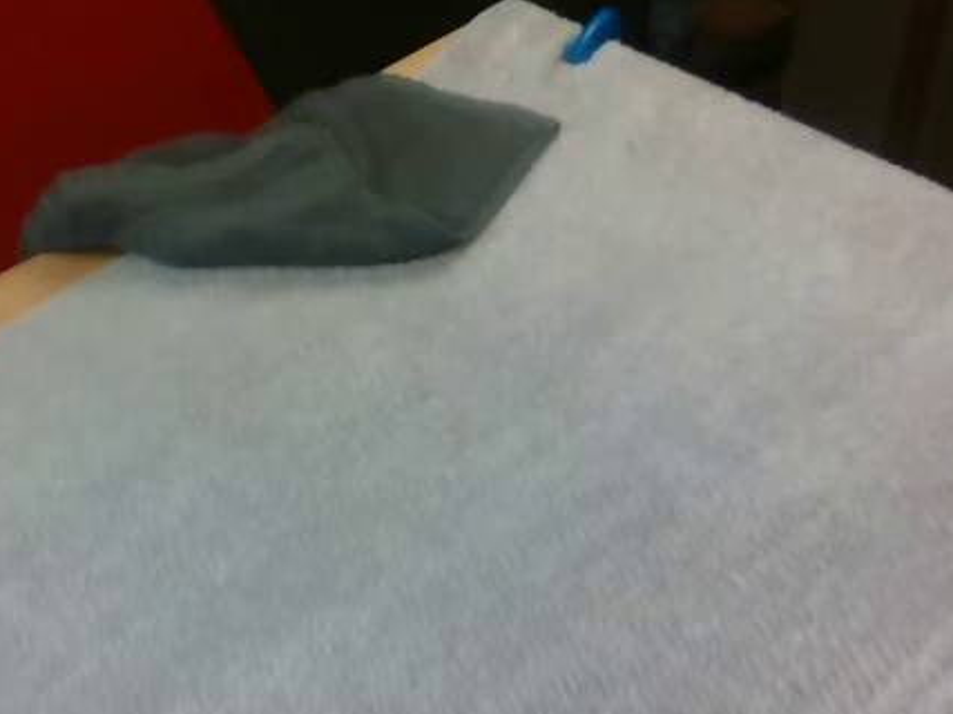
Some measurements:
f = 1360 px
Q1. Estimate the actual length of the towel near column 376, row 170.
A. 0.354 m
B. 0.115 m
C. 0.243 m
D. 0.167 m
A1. C. 0.243 m

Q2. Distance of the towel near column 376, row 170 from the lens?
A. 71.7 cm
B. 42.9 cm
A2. A. 71.7 cm

